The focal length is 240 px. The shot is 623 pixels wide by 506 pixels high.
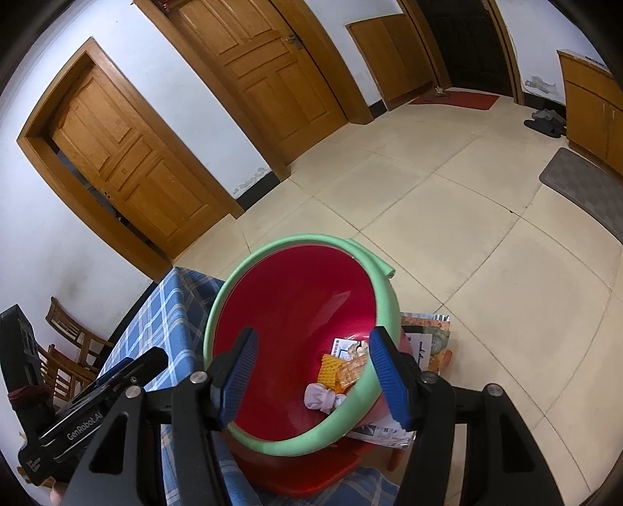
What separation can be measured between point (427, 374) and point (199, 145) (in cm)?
173.7

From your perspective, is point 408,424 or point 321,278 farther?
point 321,278

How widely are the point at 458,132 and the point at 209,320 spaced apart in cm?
160.7

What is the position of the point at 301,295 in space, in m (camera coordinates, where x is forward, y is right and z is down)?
(0.368, -0.016, 0.038)

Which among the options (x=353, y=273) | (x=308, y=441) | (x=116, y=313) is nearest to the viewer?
(x=308, y=441)

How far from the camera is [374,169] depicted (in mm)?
1256

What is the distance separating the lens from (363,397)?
0.15 meters

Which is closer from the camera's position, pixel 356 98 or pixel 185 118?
pixel 185 118

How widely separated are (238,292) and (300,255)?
10.3cm

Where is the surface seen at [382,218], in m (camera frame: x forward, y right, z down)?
(1.003, 0.309, -0.229)

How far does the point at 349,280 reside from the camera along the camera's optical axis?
0.32 m

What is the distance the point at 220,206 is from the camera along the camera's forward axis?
6.063 ft

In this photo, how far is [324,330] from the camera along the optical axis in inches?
17.28

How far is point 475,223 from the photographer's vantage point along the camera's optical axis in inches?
29.26

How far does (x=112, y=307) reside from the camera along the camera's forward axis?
5.371 ft

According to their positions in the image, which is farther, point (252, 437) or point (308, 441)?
point (252, 437)

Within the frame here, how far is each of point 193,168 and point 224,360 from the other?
171.0 cm

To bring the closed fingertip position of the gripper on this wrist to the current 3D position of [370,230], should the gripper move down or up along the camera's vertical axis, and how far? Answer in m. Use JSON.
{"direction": "up", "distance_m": 0.211}

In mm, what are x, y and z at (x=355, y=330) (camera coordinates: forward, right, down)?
(433, 81, 112)

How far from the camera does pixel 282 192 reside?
1.63 meters

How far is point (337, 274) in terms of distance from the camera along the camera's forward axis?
319 millimetres

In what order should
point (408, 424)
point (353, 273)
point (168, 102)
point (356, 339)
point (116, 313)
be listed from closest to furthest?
point (408, 424) < point (353, 273) < point (356, 339) < point (168, 102) < point (116, 313)

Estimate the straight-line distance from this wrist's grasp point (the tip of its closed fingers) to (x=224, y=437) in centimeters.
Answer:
17.3

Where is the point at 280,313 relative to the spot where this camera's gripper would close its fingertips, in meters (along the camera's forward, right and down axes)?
(0.245, -0.051, 0.032)

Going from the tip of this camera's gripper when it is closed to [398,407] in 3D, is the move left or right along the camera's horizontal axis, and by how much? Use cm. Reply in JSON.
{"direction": "right", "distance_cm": 2.9}

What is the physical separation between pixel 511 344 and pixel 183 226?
2247 mm

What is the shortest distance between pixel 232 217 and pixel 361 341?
65.95 inches
